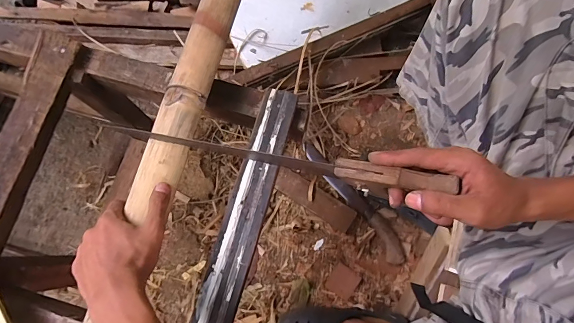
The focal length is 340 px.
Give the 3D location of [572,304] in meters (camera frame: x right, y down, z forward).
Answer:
(0.298, 0.150, 0.358)

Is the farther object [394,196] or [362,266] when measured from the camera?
[362,266]

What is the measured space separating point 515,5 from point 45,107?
23.55 inches

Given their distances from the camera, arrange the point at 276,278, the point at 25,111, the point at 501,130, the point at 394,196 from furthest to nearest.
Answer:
the point at 276,278, the point at 25,111, the point at 501,130, the point at 394,196

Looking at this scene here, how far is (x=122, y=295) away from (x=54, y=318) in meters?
0.196

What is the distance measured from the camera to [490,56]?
0.377 m

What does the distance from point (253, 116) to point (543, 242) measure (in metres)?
0.404

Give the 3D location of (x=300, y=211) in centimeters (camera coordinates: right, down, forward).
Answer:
(3.2, 12.0, 82.3)

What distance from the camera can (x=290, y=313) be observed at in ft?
2.420

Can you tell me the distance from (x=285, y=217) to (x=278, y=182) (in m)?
0.089

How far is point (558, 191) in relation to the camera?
12.85 inches

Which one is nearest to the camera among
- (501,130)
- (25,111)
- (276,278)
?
(501,130)

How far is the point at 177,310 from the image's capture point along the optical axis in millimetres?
767

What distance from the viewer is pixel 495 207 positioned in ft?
1.005

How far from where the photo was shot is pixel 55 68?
500mm

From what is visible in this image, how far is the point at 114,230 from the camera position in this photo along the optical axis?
0.376 m

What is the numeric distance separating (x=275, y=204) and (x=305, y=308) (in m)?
0.241

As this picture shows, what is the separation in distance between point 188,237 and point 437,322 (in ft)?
1.821

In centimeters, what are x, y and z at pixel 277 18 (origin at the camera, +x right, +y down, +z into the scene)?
(-2.3, -34.5, 83.2)

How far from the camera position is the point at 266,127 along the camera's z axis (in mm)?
481

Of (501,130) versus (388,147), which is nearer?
(501,130)

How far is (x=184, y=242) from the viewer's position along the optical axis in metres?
0.794

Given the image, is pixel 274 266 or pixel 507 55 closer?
pixel 507 55
